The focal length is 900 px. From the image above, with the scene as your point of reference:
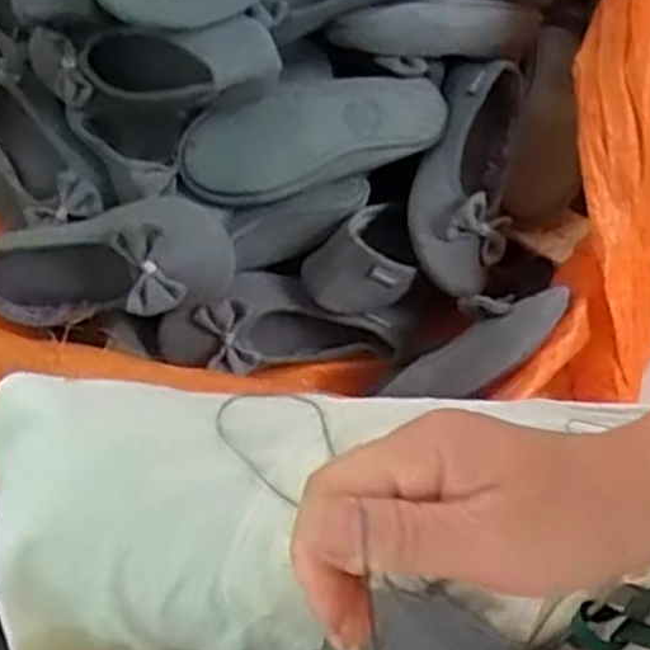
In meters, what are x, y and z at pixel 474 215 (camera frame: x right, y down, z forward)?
(0.133, -0.098, 0.799)

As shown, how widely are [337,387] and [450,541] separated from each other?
0.605 meters

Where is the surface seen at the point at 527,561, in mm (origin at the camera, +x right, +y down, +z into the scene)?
(60, 71, 263)

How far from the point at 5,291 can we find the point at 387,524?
0.652 m

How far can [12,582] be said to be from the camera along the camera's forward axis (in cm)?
44.7

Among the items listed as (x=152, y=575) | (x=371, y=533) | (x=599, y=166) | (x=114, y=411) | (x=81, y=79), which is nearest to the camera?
(x=371, y=533)

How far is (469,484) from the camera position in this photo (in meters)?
0.273

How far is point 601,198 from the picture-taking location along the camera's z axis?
29.09 inches

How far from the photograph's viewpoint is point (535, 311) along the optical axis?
74.9cm

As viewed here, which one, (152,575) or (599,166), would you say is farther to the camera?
(599,166)

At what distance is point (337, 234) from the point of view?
841 millimetres

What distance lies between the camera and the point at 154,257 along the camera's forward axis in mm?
769

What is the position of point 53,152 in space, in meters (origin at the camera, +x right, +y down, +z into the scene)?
(-0.257, -0.163, 0.883)

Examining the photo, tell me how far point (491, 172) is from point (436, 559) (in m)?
0.681

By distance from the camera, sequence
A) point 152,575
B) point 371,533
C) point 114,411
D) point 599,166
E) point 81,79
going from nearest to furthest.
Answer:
point 371,533 < point 152,575 < point 114,411 < point 599,166 < point 81,79

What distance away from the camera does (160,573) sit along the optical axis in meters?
0.430

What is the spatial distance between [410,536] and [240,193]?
1.947ft

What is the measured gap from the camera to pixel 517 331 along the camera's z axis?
749mm

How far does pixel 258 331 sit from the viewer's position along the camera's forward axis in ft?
2.864

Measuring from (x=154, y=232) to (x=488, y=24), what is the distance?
39.1cm

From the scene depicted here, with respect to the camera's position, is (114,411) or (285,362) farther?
(285,362)

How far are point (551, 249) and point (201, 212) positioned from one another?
0.354 metres

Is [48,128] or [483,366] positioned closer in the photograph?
[483,366]
